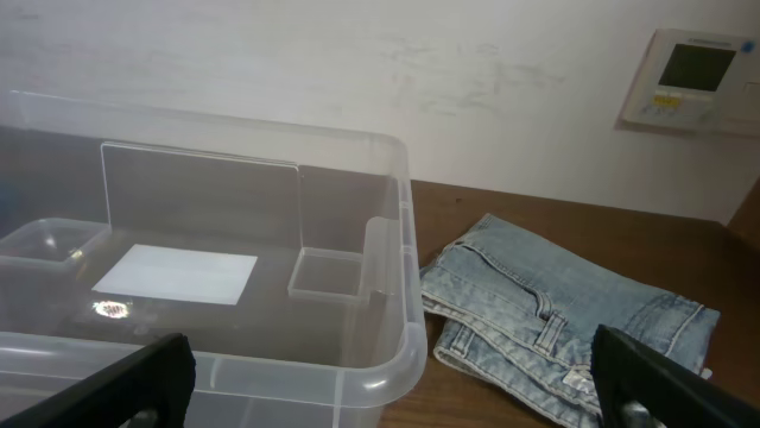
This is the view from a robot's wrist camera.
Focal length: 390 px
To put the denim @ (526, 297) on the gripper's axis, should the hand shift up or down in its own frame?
It's down.
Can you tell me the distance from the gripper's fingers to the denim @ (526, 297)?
Estimated at 294 millimeters.
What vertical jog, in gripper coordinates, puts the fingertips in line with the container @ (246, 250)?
It's 133 millimeters down in the gripper's frame.
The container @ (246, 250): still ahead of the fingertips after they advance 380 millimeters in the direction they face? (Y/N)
N
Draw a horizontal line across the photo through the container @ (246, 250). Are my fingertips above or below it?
In the photo, the fingertips are below the container @ (246, 250).
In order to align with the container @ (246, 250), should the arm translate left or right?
Hmm, left.
